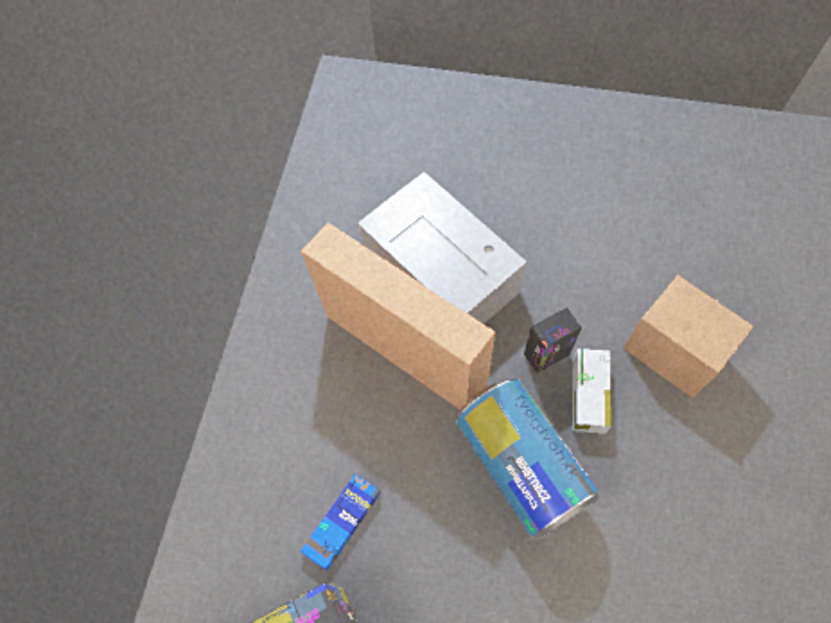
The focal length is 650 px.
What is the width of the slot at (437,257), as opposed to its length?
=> 4.2 centimetres
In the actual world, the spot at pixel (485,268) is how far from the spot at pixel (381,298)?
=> 12.5 centimetres
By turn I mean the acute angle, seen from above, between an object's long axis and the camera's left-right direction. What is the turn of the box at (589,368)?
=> 84 deg
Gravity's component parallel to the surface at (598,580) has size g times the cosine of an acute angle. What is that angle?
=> 90 deg
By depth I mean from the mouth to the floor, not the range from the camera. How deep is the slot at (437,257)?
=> 0.4 centimetres
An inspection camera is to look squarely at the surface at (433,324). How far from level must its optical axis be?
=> 90 deg
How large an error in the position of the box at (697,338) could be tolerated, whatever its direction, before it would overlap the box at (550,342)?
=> 5.2 centimetres
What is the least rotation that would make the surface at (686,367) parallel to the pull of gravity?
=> 0 deg
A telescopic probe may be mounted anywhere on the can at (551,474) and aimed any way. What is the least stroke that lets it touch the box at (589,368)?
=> 2.4 centimetres
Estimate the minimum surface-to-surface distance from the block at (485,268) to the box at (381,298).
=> 1.8 centimetres
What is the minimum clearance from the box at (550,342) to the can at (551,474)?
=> 2.9 centimetres
